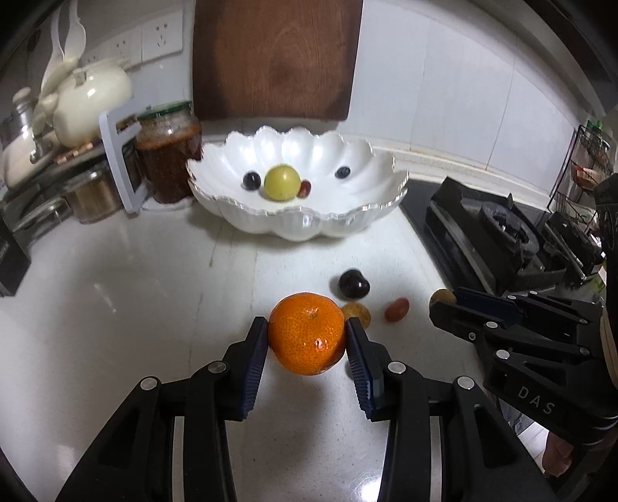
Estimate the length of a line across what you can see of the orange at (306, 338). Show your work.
Real span ~ 4.3 cm
Edges: (306, 292), (306, 375)
Span in pixels = 375 - 292 = 83 px
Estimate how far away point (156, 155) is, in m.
0.245
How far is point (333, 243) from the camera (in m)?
0.270
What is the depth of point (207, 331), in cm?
18.4
